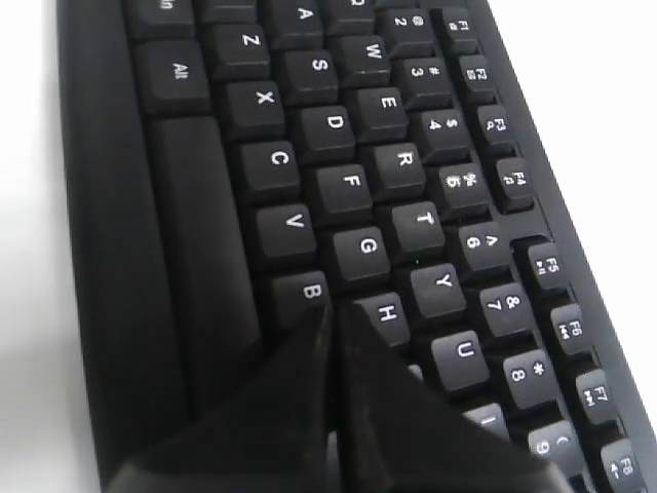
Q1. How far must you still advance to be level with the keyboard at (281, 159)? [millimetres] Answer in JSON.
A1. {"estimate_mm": 37}

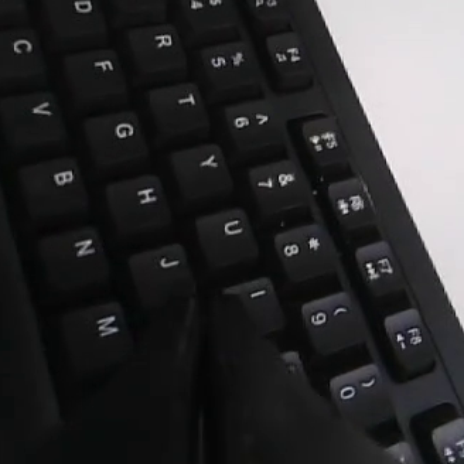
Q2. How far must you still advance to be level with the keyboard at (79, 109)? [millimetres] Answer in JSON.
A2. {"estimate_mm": 76}

